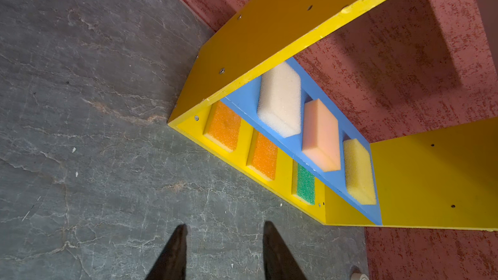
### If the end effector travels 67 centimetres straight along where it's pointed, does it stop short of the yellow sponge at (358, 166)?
No.

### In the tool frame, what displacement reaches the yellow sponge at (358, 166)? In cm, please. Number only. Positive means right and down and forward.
27.3, 20.0, 27.8

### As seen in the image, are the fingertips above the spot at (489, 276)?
Yes.

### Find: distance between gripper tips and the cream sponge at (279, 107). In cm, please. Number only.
23.4

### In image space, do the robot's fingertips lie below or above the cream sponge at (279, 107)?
Below.

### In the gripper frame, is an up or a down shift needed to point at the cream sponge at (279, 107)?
down

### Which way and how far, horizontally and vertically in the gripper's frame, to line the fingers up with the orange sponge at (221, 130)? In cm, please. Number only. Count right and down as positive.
-0.2, 12.7

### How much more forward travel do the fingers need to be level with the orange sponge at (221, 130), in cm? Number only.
29.0

